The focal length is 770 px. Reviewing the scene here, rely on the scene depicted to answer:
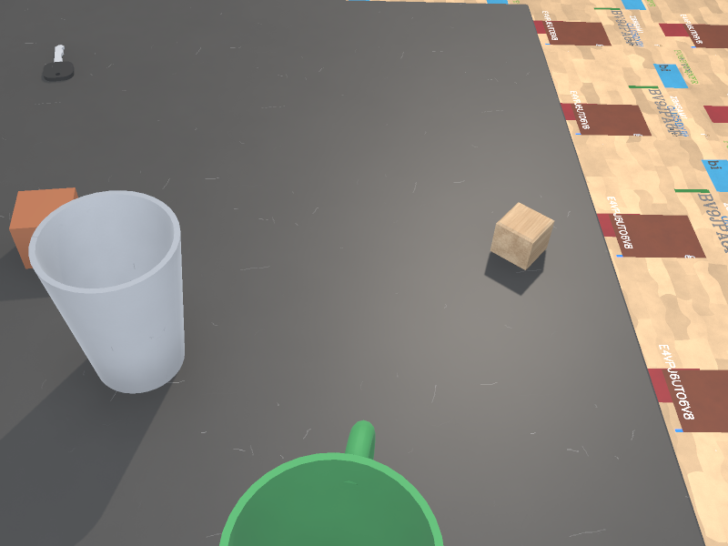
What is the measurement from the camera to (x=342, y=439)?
1.356 ft

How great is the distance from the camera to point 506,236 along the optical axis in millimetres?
495

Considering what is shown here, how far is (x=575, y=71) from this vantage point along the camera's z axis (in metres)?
1.863

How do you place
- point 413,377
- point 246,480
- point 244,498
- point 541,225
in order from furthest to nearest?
1. point 541,225
2. point 413,377
3. point 246,480
4. point 244,498

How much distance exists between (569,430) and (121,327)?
0.242 metres

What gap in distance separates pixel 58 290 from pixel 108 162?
232 millimetres

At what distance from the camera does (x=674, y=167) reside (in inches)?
63.78

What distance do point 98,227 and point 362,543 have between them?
0.211 meters

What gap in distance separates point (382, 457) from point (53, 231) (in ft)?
0.670

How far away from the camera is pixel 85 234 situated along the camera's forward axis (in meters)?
0.406

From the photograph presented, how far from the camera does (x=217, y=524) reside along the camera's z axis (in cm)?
37.8

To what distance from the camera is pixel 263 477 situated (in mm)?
285

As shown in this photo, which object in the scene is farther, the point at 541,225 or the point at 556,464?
the point at 541,225

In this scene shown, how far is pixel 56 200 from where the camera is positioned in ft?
1.585

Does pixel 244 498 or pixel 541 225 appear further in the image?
pixel 541 225

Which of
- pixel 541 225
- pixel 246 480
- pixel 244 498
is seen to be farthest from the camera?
pixel 541 225

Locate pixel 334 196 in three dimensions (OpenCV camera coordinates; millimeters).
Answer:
(-21, -55, 547)

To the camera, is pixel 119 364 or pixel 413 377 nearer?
pixel 119 364

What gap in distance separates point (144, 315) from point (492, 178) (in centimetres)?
29.1

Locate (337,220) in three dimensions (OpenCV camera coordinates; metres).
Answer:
(-0.018, -0.036, 0.530)

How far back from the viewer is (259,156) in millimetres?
575

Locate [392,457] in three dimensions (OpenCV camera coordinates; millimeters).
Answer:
(15, 97, 407)

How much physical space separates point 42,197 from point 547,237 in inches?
12.73
